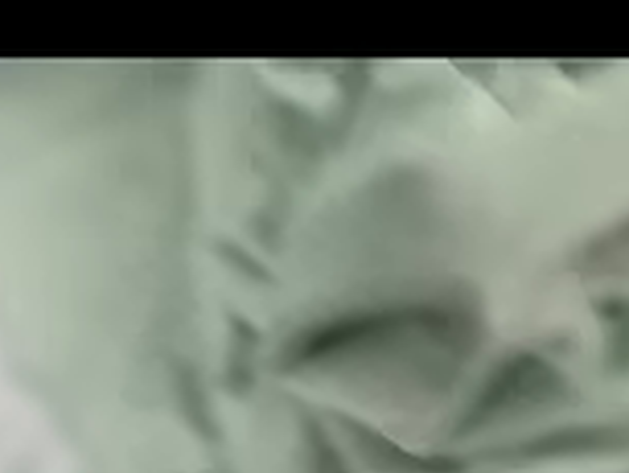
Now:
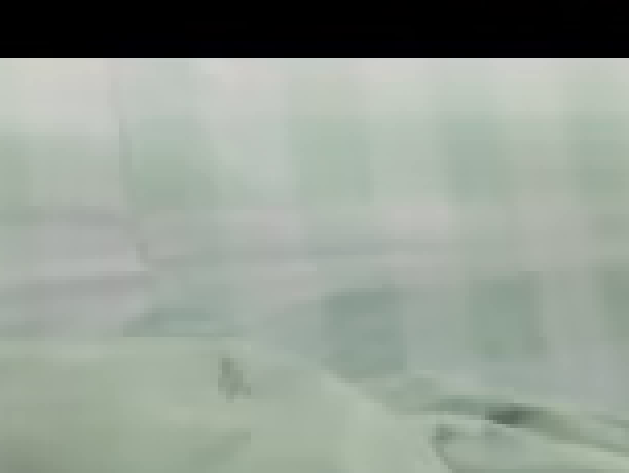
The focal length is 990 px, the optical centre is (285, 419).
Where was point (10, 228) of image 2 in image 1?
out of view
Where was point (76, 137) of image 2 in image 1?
out of view
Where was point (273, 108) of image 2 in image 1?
out of view
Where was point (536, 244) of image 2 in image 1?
out of view
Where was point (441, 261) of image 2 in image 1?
out of view
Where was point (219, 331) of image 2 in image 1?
out of view
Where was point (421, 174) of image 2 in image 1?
out of view
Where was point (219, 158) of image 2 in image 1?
out of view
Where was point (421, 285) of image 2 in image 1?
out of view
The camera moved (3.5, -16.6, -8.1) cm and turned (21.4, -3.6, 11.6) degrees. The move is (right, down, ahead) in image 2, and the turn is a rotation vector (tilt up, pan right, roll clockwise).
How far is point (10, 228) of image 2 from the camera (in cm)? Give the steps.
Same point in image 1: out of view, so can't triangulate
Depth by eye ≈ 39.0 cm
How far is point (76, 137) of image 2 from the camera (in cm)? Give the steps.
Same point in image 1: out of view, so can't triangulate
Depth by eye ≈ 40.6 cm
